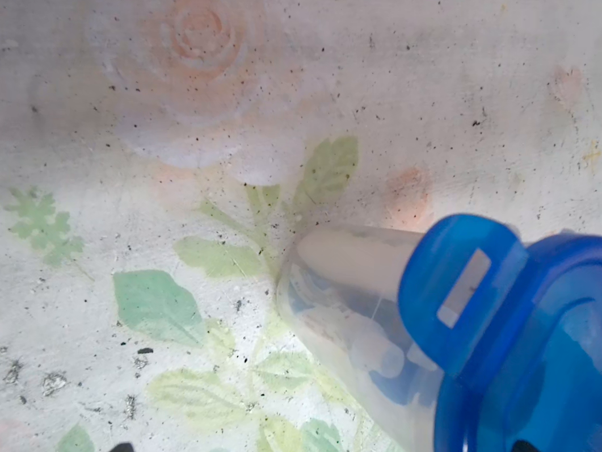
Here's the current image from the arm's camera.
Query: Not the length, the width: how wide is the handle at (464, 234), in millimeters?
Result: 22 millimeters
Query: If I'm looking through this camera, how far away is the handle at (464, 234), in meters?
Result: 0.087 meters
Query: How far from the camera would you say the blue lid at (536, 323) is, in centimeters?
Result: 9.5 centimeters
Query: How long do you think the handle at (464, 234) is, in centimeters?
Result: 3.2 centimeters
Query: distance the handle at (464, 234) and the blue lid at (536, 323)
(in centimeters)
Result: 3.0 centimeters
